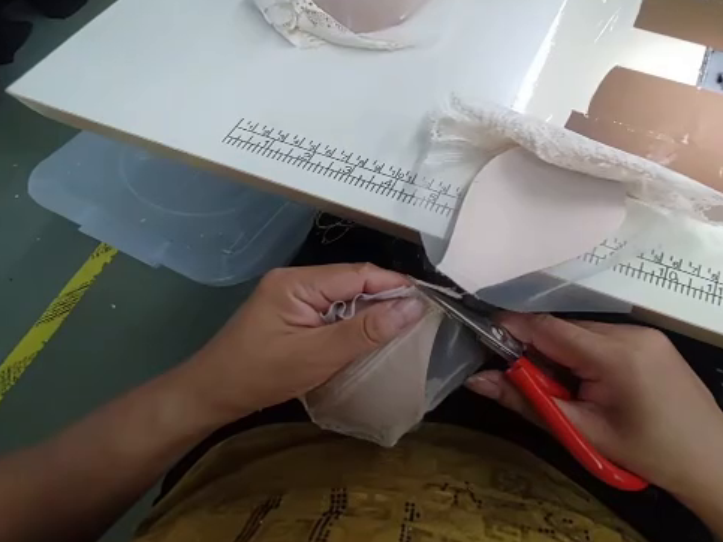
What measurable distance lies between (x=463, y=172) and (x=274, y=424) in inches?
10.20

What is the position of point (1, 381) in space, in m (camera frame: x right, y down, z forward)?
(-0.682, 0.256, 1.056)

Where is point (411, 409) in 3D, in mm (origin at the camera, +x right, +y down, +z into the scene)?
(24, 80, 253)

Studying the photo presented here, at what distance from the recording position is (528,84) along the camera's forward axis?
0.866 ft

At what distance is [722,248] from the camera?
9.76 inches

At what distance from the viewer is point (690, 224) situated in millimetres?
250

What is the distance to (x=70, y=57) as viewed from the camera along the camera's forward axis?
0.868 feet

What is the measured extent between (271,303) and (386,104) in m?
0.161

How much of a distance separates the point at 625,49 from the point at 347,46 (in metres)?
0.188

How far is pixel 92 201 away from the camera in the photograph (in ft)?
2.408

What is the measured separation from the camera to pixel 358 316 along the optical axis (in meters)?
0.226

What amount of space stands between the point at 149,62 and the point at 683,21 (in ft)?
1.194

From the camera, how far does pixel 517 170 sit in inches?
9.43

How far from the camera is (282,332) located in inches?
8.94

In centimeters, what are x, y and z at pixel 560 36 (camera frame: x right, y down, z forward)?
(13.5, -20.4, 26.9)

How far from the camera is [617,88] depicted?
263 mm

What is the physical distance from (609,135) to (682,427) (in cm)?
19.1
